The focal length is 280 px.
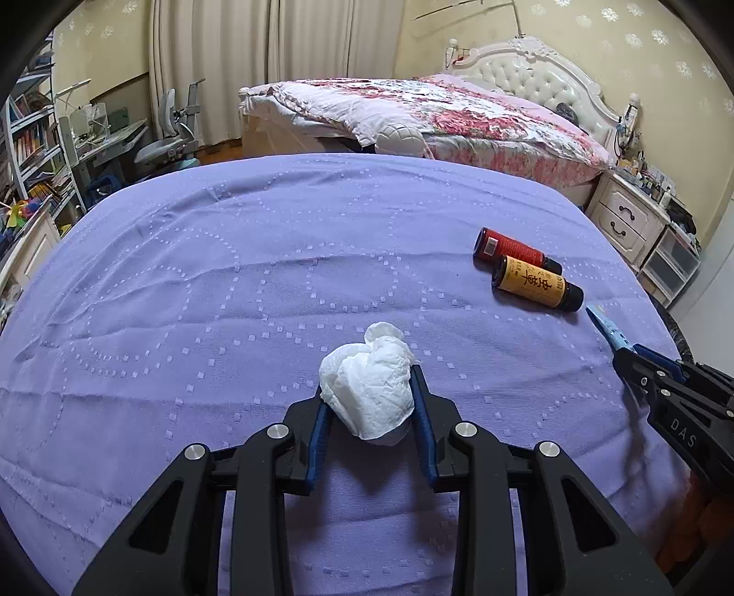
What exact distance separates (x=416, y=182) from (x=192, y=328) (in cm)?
25.1

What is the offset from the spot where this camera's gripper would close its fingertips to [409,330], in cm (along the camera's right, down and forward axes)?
(2.1, -2.3, 2.2)

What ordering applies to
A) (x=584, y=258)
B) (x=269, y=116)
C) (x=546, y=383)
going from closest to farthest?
(x=546, y=383)
(x=584, y=258)
(x=269, y=116)

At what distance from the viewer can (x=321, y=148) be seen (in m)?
0.689

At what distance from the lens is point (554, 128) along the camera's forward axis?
3.490 feet

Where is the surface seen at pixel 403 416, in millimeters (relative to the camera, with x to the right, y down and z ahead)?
(11, 37, 89)

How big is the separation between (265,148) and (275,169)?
1.403m

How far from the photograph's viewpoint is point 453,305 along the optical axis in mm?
167

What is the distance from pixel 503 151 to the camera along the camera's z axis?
0.637 m

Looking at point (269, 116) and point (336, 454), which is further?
point (269, 116)

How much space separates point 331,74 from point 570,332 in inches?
118.83

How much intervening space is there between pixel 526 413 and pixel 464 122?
703mm

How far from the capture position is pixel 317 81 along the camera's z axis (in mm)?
1195

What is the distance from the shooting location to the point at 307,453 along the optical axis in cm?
7.1

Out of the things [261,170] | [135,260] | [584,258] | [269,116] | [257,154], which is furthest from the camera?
[257,154]

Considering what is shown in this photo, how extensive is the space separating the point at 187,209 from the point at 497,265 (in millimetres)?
282

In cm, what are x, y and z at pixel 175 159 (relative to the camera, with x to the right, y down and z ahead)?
(-146.5, -111.8, 151.6)

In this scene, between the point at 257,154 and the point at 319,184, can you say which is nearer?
the point at 319,184

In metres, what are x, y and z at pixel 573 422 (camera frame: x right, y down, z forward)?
(0.113, 0.064, 0.117)

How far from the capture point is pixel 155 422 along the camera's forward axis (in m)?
0.101

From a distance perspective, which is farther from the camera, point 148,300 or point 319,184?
point 319,184

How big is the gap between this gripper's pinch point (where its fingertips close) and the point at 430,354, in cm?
3.5

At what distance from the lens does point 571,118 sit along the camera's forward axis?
1.256 m

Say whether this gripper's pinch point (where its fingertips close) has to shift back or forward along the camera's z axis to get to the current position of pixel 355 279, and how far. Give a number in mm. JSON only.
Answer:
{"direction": "forward", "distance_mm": 44}

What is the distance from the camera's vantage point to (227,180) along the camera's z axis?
10.04 inches

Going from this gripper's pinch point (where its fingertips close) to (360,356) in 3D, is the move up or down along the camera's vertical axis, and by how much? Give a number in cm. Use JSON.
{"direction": "up", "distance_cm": 1.8}

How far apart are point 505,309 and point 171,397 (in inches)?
7.92
